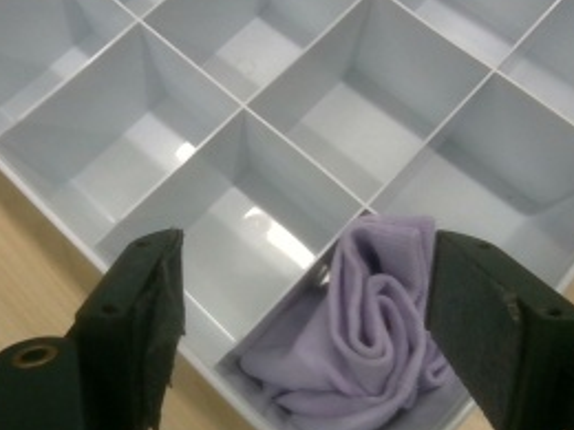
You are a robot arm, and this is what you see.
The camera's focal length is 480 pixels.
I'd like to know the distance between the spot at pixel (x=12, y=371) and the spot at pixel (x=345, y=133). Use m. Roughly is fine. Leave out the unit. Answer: 0.21
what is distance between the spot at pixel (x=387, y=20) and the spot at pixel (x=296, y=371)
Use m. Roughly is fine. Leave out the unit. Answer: 0.16
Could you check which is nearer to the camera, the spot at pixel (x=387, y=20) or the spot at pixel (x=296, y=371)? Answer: spot at pixel (x=296, y=371)
